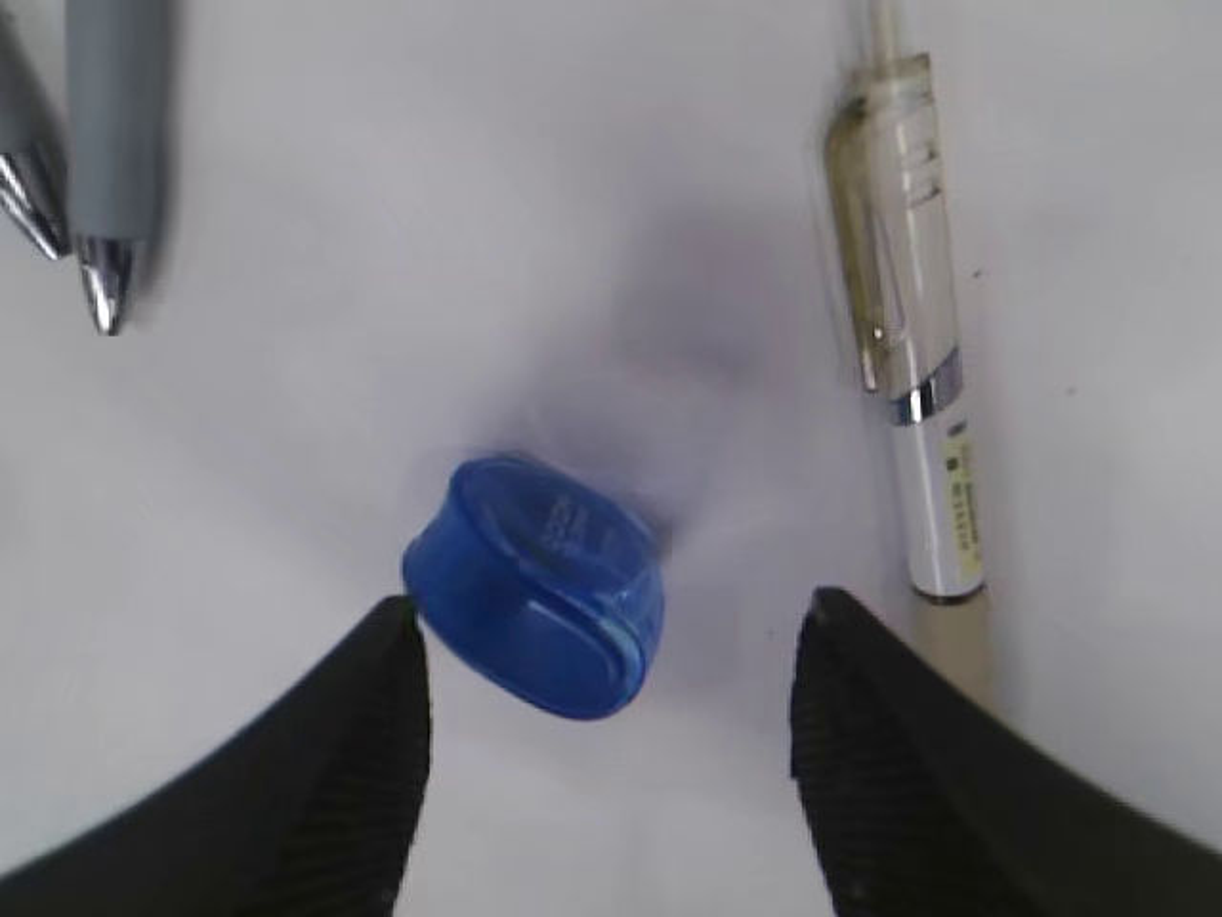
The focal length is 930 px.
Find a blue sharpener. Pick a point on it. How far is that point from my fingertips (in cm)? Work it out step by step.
Where the fingertips would meet: pixel (606, 620), depth: about 12.1 cm
Blue sharpener: pixel (539, 608), depth: about 12.8 cm
Ahead = object depth - fingertip depth = 12.8 - 12.1 = 0.7 cm
Right of the fingertips: about -0.9 cm
Down from the fingertips: about 0.0 cm
Distance = sqrt(ahead^2 + right^2 + down^2) = sqrt(0.7^2 + (-0.9)^2 + 0.0^2) = 1.1 cm
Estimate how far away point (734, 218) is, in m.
0.143
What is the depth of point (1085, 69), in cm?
13.5
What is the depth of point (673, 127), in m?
0.139
